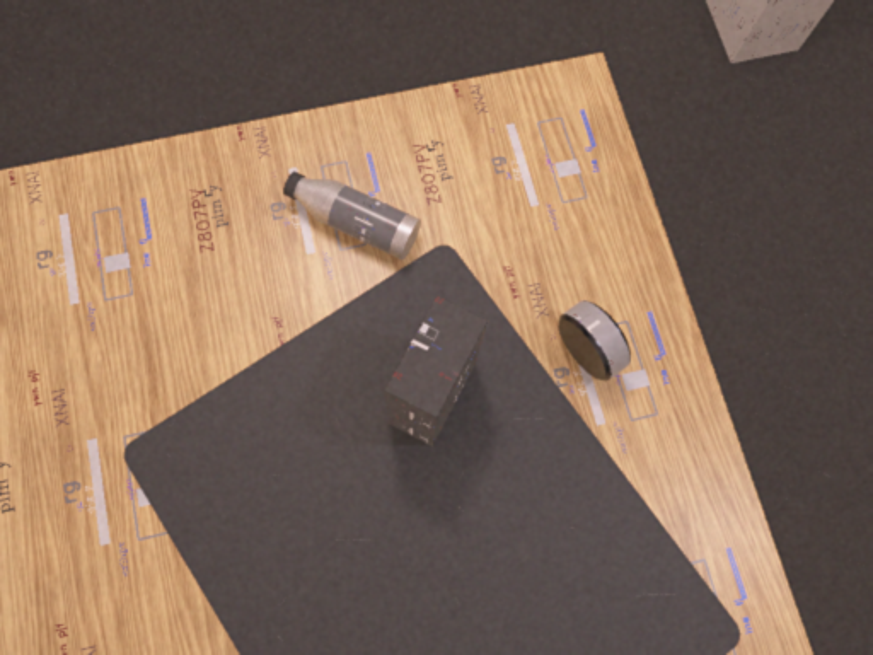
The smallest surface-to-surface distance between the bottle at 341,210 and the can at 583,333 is 18.4cm.
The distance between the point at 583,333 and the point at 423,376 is 19.4cm.
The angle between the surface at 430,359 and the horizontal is 0°.
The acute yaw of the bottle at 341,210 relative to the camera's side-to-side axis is 26°.
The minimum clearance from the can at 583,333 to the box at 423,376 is 9.4cm.
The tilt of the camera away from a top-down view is 17°.
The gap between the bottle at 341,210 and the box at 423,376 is 9.7cm.
